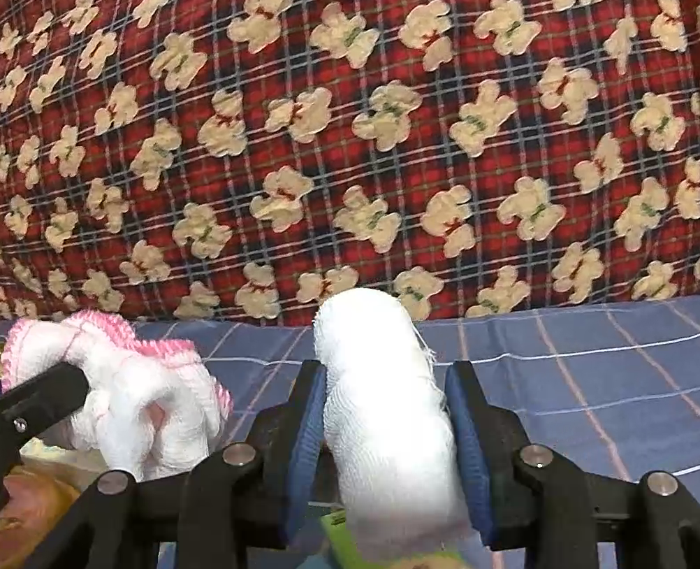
Let me know the depth of the white gauze roll at column 385, row 409.

0.104 meters

Could you figure out which of the blue checked cover at column 692, row 409 and pixel column 689, row 99 is farther away?

Pixel column 689, row 99

How far away from the viewer does pixel column 136, row 281 sit?

0.533 meters

the depth at pixel column 660, row 98?

0.373 meters

Depth estimate for pixel column 118, row 439, please.

0.118 meters

How much deeper does pixel column 685, row 433 sit in the image than pixel column 367, row 525?

0.126 meters

